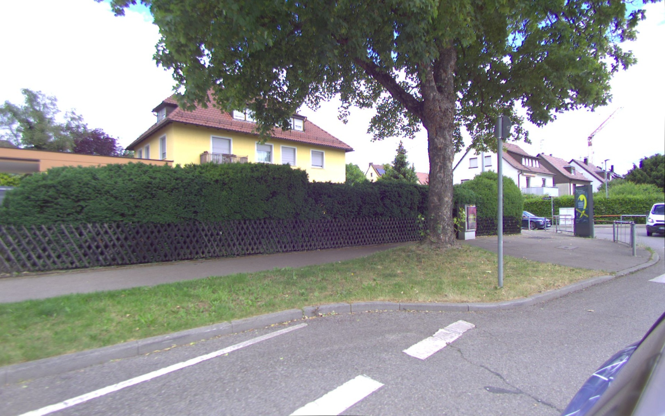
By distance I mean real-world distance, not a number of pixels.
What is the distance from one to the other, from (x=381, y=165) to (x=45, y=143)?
2860 centimetres

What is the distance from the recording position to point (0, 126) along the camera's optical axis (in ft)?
89.9

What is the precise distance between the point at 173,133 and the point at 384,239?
617 inches

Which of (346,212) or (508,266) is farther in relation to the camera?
(346,212)

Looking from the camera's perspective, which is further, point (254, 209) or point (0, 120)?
point (0, 120)

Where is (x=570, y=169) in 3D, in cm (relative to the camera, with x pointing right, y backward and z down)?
(3860, -5461, -524)

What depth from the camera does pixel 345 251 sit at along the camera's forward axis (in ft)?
32.7

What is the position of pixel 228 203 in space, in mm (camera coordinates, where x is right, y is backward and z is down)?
(-2572, -8831, -11)

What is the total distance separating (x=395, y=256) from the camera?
822 centimetres

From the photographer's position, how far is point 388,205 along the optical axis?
12348 millimetres

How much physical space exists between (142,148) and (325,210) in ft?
71.8

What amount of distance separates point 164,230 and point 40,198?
2.37 metres

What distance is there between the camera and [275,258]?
28.5 ft

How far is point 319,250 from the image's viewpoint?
10270mm

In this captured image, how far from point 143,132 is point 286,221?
2441 centimetres

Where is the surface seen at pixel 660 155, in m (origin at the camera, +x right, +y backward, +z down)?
(40.22, -41.59, -5.60)

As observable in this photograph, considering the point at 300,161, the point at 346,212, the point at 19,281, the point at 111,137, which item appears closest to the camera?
the point at 19,281

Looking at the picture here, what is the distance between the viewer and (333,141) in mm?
29889

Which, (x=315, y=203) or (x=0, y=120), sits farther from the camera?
(x=0, y=120)

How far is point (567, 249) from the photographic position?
11323 mm

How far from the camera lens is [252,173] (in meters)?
9.36

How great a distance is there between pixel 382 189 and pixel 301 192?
3.75 m

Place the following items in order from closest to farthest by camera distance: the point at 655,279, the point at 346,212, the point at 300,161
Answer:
the point at 655,279
the point at 346,212
the point at 300,161
